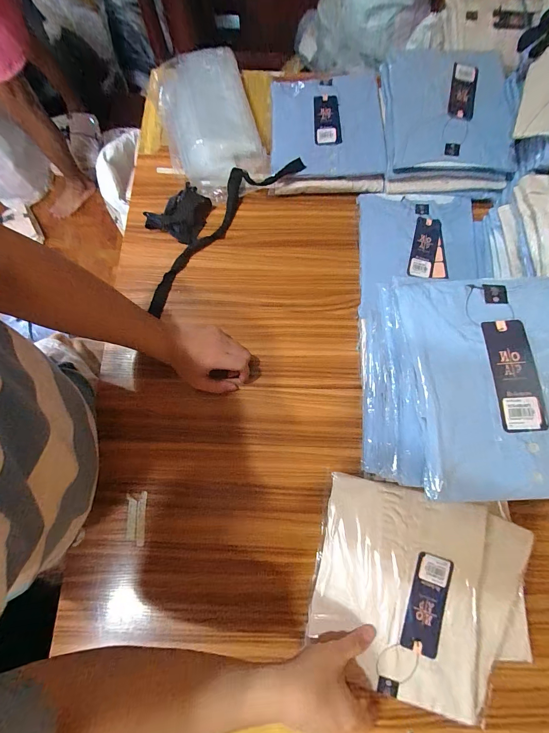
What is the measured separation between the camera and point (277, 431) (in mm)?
501

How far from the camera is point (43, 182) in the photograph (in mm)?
1339

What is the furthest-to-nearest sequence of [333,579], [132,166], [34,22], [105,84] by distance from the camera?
1. [105,84]
2. [34,22]
3. [132,166]
4. [333,579]

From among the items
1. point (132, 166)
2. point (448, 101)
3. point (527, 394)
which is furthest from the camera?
point (132, 166)

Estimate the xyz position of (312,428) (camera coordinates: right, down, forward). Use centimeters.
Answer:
(6.3, 10.2, 50.2)

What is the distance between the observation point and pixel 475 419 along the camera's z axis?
1.041 feet

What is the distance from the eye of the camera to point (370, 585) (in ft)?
1.366

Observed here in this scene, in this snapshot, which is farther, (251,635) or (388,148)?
(388,148)

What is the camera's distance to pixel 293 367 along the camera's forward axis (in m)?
0.524

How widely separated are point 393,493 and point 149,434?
1.264 ft

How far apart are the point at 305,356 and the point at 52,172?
63.57 inches

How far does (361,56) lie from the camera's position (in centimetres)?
105.4

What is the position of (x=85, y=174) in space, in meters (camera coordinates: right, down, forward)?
(-0.847, -0.858, 1.363)

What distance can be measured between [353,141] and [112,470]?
70.4 cm

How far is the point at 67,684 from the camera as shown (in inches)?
11.70

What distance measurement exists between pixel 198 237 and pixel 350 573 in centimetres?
59.9

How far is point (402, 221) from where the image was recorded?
55.1 centimetres

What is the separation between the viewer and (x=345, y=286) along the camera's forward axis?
551mm

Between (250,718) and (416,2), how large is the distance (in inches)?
69.59

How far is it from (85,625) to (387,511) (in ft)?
1.521

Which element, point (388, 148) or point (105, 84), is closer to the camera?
point (388, 148)

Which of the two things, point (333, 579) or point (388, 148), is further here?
point (388, 148)

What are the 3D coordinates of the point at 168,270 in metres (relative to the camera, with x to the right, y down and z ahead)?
(-0.192, -0.174, 0.553)
